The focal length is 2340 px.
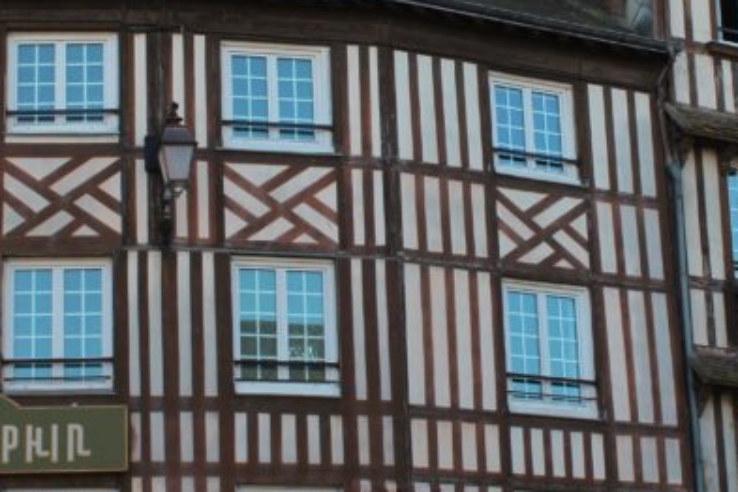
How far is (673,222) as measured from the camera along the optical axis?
2204 cm

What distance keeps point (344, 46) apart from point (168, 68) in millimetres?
1621

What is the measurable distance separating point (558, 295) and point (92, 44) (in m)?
4.76

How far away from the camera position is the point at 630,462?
21081 millimetres

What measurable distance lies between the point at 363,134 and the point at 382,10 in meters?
1.15

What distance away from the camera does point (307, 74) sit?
2078 cm

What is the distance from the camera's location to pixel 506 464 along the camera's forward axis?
66.9ft

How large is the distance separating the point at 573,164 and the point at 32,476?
5949 millimetres

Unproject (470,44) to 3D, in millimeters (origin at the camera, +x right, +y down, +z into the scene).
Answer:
(930, -1852, 21432)

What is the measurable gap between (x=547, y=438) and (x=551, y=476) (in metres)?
0.33

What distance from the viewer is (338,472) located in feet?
64.6

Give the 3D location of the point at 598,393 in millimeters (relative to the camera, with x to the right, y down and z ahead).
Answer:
(2068, 1331, 21134)

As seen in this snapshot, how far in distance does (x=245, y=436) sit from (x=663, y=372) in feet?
14.0

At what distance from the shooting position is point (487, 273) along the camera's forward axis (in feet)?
68.4

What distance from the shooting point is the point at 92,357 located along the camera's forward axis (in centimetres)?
1949

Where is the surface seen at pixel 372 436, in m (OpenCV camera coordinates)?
(0.03, 1.61, 19.84)

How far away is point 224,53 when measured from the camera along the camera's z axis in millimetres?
20562

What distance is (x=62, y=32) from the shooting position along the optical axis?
20.3m
